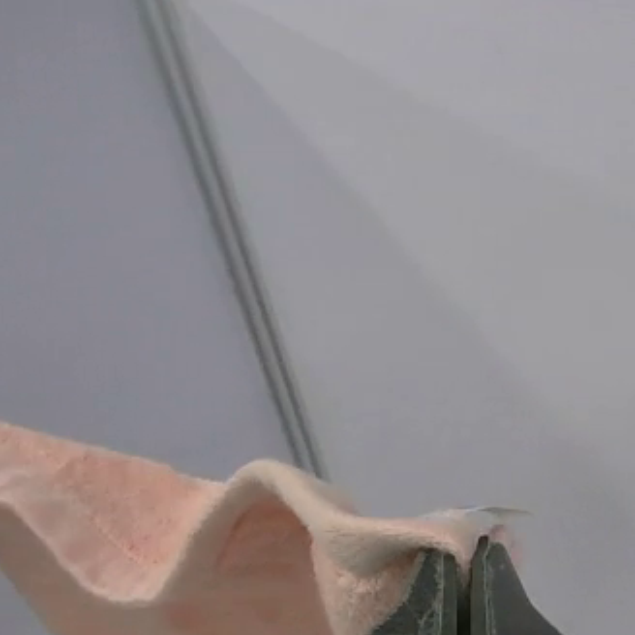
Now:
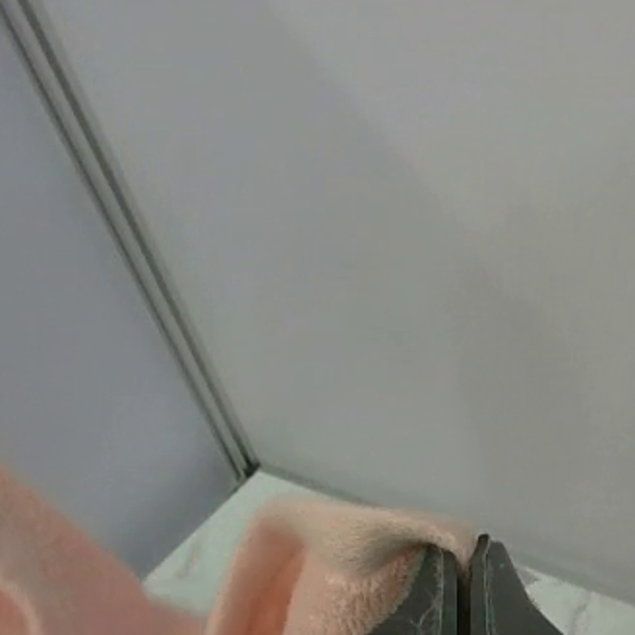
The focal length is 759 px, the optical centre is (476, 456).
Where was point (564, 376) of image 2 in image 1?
out of view
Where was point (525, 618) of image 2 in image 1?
on the gripper
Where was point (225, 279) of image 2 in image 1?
[375, 474]
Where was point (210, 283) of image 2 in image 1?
[362, 478]
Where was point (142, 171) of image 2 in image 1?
[320, 394]
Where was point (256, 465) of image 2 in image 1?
hidden
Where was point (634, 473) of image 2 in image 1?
out of view
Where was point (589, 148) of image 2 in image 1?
out of view
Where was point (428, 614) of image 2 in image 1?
on the gripper
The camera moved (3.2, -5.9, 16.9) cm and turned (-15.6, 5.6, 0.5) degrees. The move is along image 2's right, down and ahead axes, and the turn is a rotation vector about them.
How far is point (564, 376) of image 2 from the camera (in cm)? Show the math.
Match in image 1: out of view, so can't triangulate
Depth by eye ≈ 62.8 cm
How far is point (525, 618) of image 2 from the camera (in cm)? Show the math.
Match in image 1: it moves with the camera, so can't triangulate
Depth by eye ≈ 10.4 cm
